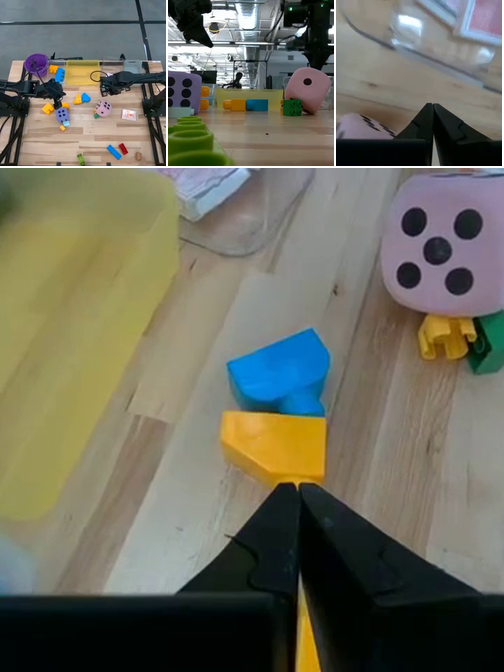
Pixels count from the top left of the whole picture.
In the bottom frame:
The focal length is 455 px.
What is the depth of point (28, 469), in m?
0.24
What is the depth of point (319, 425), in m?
0.27
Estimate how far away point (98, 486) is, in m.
0.29
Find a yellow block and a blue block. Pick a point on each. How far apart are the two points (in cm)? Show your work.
Yellow block: pixel (275, 445), depth ~ 26.7 cm
Blue block: pixel (280, 371), depth ~ 29.0 cm
Offset in the image plane ~ 4.6 cm
Depth offset = 29.0 - 26.7 = 2.3 cm
Straight-line distance = sqrt(offset in the image plane**2 + depth offset**2) = sqrt(4.6**2 + 2.3**2) = 5.1 cm
